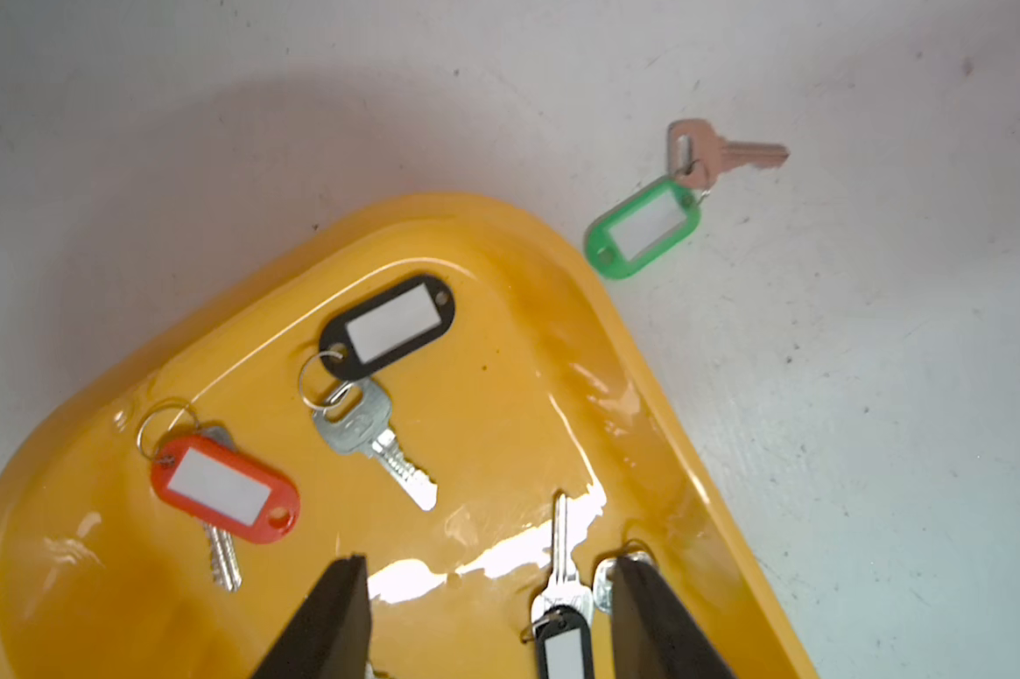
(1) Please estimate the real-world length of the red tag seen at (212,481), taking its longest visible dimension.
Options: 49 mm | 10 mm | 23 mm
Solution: 49 mm
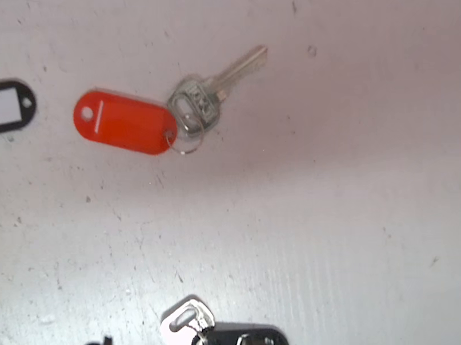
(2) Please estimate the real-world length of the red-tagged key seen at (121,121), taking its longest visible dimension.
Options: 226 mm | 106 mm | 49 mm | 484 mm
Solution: 49 mm
